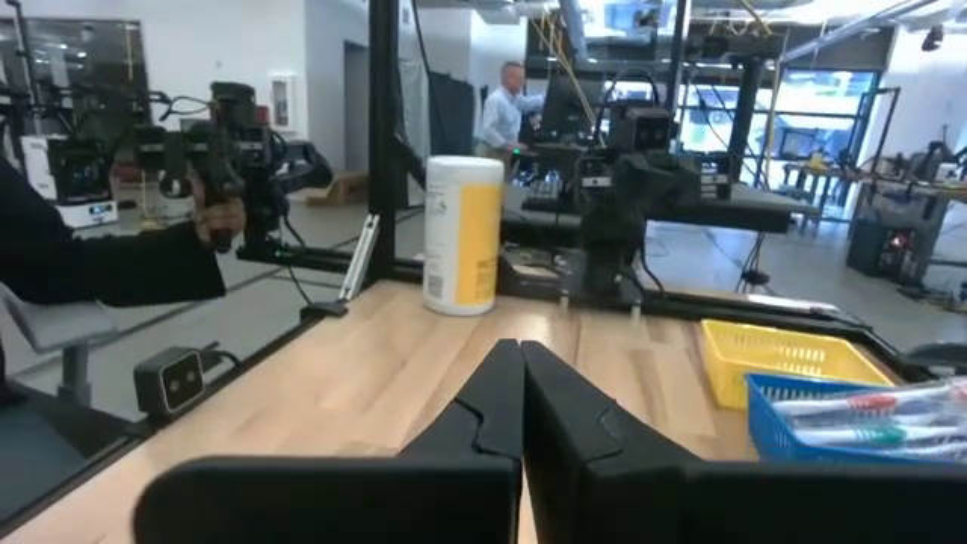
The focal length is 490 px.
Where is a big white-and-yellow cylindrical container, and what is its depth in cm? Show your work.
Position in the image: (461, 233)
Edge pixels: (458, 315), (465, 157)
Span in the image = sqrt((465 - 458)**2 + (315 - 157)**2) = 158 px
Actual span ~ 21.6 cm
Depth = focal length * actual span / span in the image = 490 * 21.6 / 158 = 67.0 cm
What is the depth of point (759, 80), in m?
1.39
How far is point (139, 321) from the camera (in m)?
2.51
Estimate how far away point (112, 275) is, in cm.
64.9
